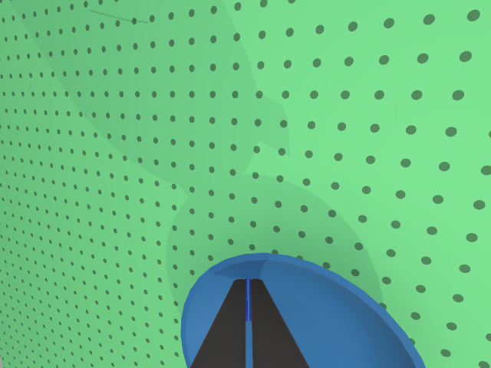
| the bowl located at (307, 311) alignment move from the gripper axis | 2.6 cm to the right and 1.1 cm down |
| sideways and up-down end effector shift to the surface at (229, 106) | 0.9 cm to the left and 7.4 cm up |
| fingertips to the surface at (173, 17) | 3.5 cm to the left, 11.2 cm up and 5.2 cm forward |
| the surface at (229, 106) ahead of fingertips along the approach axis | 3.1 cm |
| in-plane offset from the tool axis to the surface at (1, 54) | 17.2 cm to the left and 9.8 cm up |
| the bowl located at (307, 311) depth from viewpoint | 13.1 cm |
